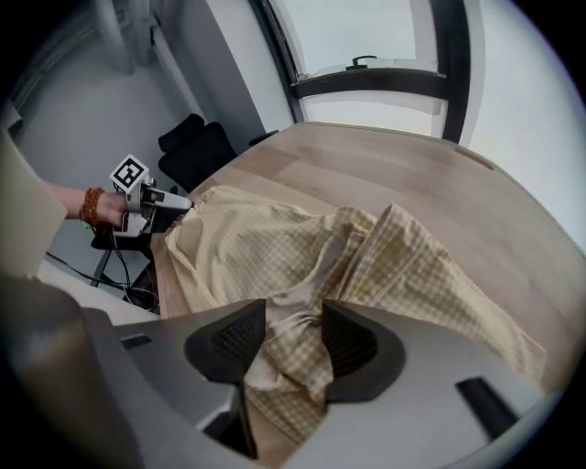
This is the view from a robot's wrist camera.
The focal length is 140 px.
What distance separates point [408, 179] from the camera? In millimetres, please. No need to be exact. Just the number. 178
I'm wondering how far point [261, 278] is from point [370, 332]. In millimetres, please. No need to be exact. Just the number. 113
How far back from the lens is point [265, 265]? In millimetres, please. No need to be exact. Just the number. 146
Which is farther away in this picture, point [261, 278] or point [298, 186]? point [298, 186]
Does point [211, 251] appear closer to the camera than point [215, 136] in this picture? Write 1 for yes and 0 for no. 1
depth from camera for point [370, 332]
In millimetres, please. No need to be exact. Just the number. 50
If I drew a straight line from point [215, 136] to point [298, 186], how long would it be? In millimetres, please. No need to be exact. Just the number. 981
